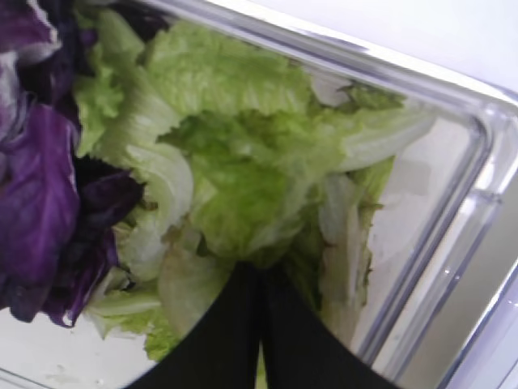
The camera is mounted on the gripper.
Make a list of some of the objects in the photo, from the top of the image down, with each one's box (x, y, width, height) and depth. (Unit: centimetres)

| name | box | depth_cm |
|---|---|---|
| clear plastic container | [0, 0, 518, 389] | 14.6 |
| purple cabbage leaf | [0, 0, 61, 65] | 11.4 |
| purple cabbage leaf | [110, 2, 61, 39] | 11.0 |
| green lettuce leaf | [74, 10, 119, 270] | 11.6 |
| green lettuce leaf | [145, 21, 166, 96] | 10.8 |
| purple cabbage leaf | [0, 52, 26, 91] | 11.8 |
| green lettuce leaf | [340, 82, 64, 31] | 11.6 |
| purple cabbage leaf | [0, 104, 79, 217] | 13.0 |
| green lettuce leaf | [314, 106, 122, 66] | 11.4 |
| green lettuce leaf | [164, 112, 178, 149] | 10.9 |
| purple cabbage leaf | [44, 157, 99, 170] | 13.0 |
| green lettuce leaf | [348, 157, 46, 149] | 12.7 |
| green lettuce leaf | [319, 174, 45, 171] | 12.2 |
| green lettuce leaf | [282, 207, 43, 106] | 12.4 |
| green lettuce leaf | [159, 225, 72, 113] | 12.0 |
| green lettuce leaf | [86, 283, 93, 78] | 14.2 |

